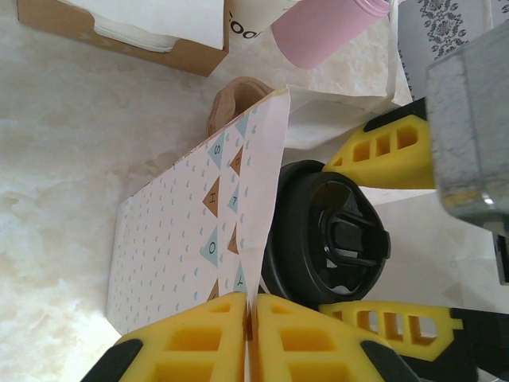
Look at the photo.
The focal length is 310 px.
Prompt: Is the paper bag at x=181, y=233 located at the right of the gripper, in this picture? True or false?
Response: false

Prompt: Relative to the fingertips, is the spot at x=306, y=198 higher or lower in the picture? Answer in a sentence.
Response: The spot at x=306, y=198 is higher in the picture.

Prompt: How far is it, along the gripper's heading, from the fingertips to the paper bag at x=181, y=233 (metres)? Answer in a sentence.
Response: In the gripper's forward direction, the gap from the tips to the paper bag at x=181, y=233 measures 0.064m.

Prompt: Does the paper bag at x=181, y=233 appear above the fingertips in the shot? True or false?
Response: True.

